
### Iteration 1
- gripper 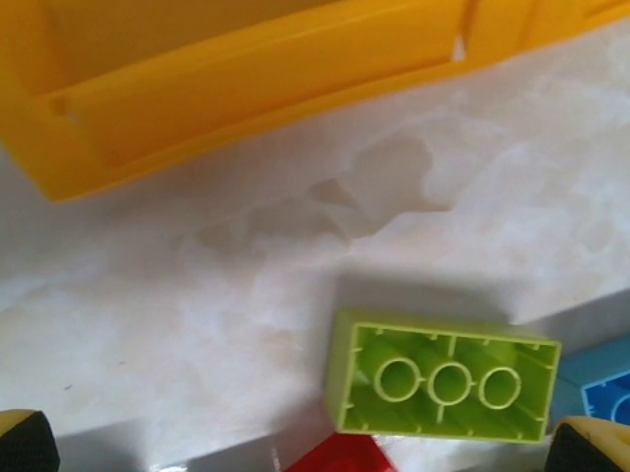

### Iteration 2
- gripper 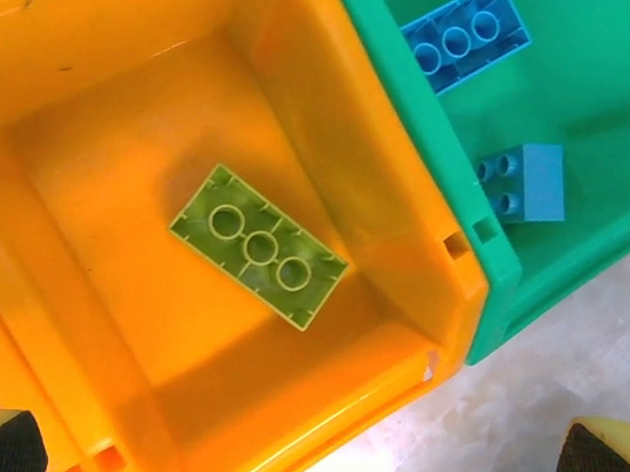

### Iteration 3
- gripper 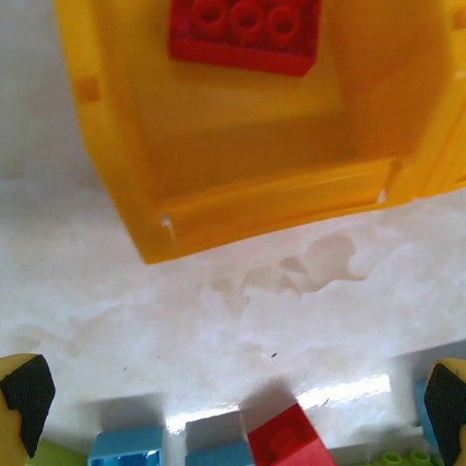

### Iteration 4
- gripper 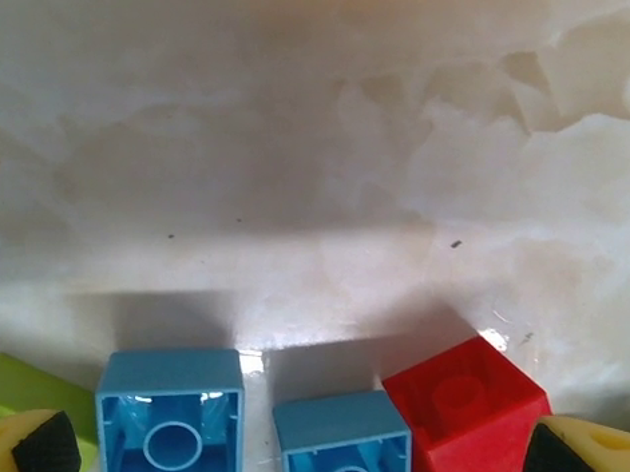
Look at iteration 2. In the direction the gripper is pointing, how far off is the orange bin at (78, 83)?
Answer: 13.3 cm ahead.
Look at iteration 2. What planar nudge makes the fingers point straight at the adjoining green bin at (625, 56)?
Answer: Correction is 12.7 cm right and 5.0 cm up.
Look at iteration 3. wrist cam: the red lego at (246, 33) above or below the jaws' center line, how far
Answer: Looks like 7.9 cm up.
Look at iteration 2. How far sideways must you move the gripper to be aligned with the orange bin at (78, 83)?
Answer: 8.3 cm left, roughly.
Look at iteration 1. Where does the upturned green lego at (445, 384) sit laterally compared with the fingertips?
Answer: Best guess: 4.3 cm right.
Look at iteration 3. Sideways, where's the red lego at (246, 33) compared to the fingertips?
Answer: Approximately 0.3 cm right.
